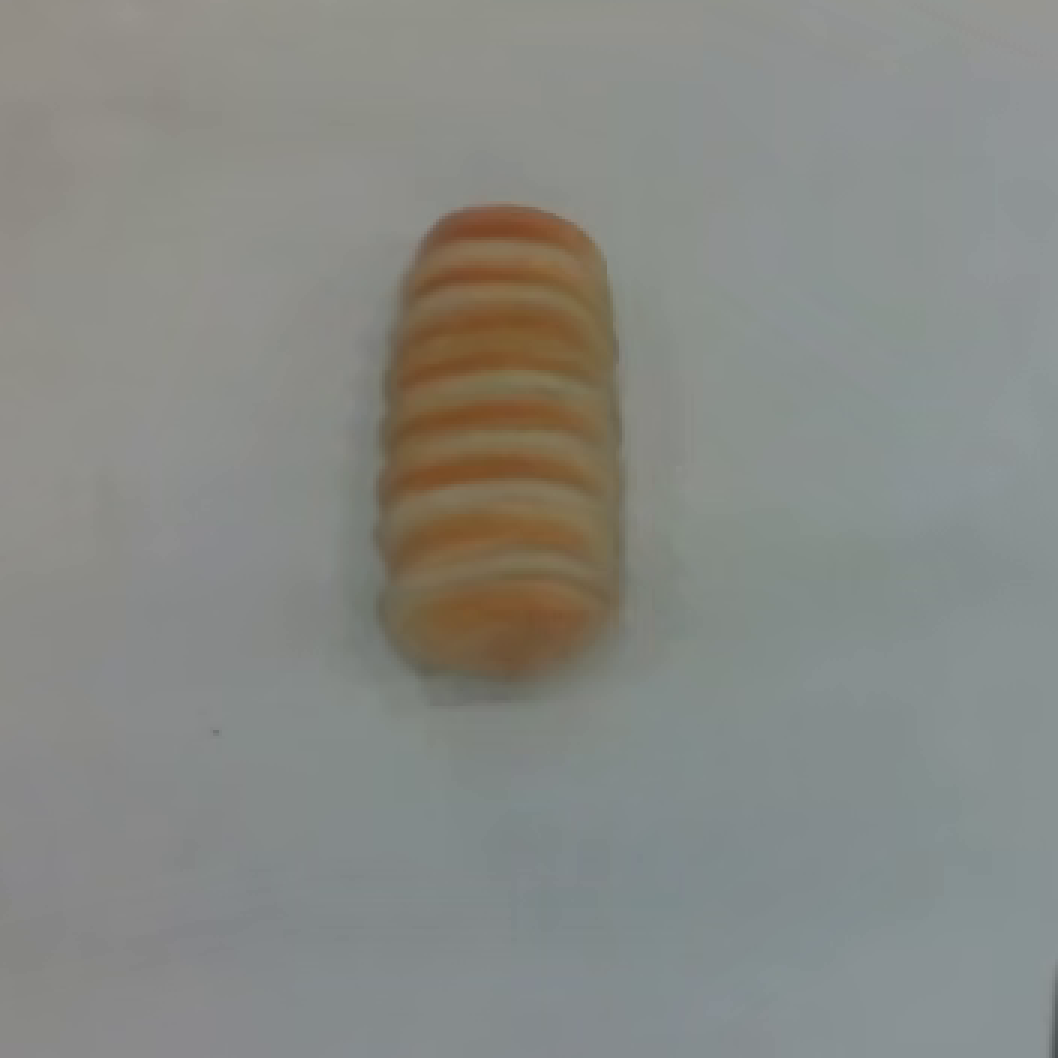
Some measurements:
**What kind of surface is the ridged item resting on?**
It is resting on a plain, pale grey surface.

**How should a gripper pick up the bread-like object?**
Grip gently across its narrow sides, without squashing it.

**how wide the long bread at pixel (500, 443) is?**
Approx. 64 mm

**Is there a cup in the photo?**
No, there is no cup.

